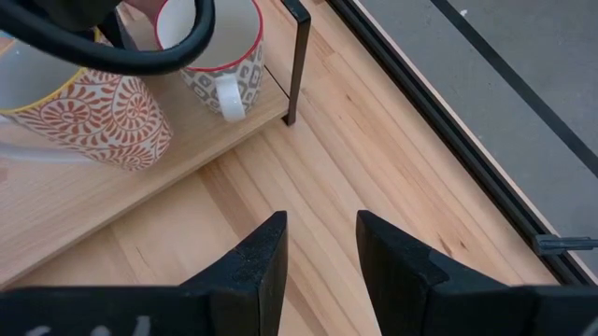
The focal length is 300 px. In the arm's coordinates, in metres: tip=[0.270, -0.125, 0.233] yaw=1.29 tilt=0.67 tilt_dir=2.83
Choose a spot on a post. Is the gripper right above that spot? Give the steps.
Post: pixel (299, 56)
Where the gripper would land: (302, 253)
Offset right in the picture ≈ -0.007 m
Offset up in the picture ≈ 0.150 m
Picture right, in the arm's axes = (cos(yaw), sin(yaw)) = (cos(1.29), sin(1.29)) = (0.277, 0.961)
Picture up, in the arm's axes = (-sin(yaw), cos(yaw)) = (-0.961, 0.277)
Move = offset right × picture right + offset up × picture up = -0.007 × (0.277, 0.961) + 0.150 × (-0.961, 0.277) = (-0.146, 0.035) m
Target = tip + move = (0.270, -0.125) + (-0.146, 0.035) = (0.124, -0.090) m
Distance to move = √((-0.146)² + 0.035²) = 0.150 m
Lined up (within 0.02 m)? 0.150 ≥ 0.02, so no
